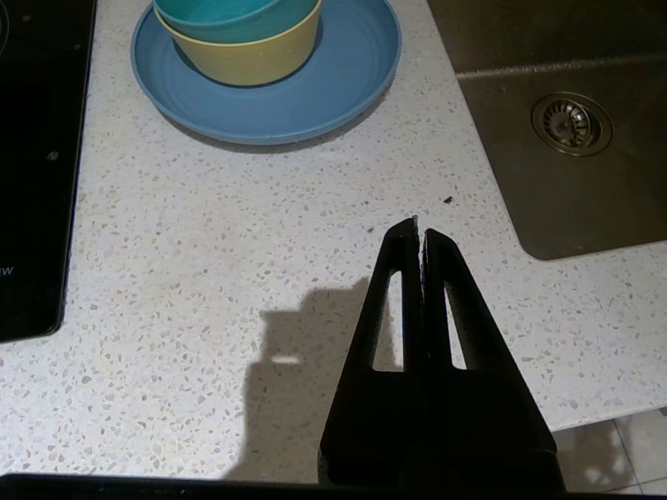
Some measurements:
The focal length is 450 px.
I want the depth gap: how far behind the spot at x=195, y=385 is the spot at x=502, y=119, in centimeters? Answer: 35.6
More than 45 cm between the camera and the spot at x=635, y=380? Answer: Nope
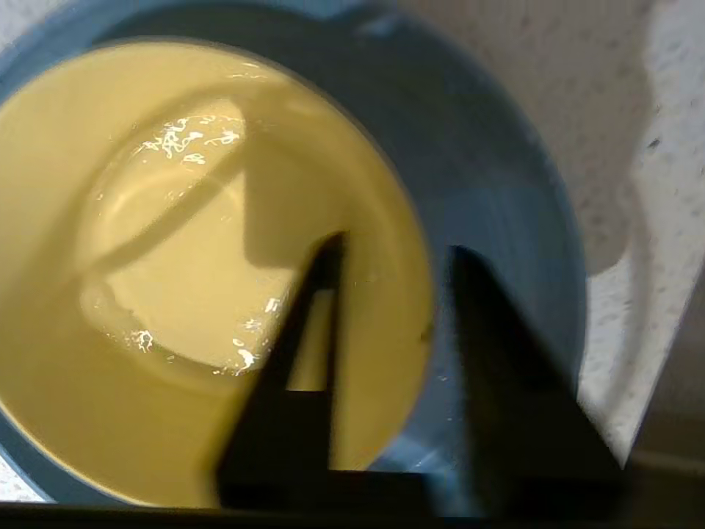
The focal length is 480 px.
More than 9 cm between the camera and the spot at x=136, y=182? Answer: Yep
